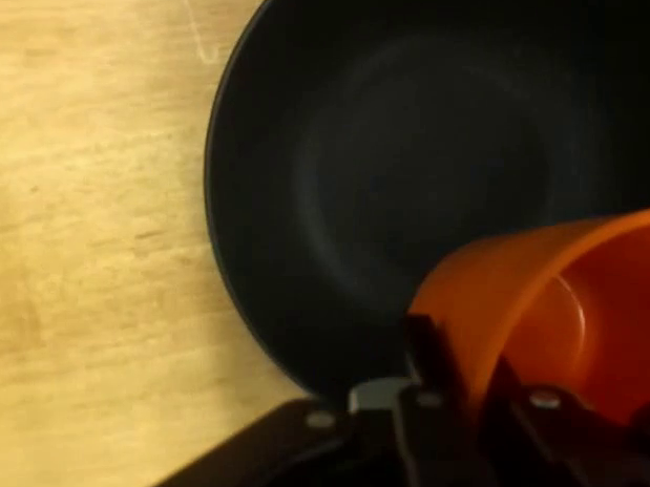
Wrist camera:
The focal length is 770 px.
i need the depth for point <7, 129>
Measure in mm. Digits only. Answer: 305
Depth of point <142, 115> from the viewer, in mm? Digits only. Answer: 307
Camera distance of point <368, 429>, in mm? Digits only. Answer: 126
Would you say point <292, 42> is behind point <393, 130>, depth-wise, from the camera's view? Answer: no
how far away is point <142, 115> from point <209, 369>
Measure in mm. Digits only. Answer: 107
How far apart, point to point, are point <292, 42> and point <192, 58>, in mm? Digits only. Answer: 58
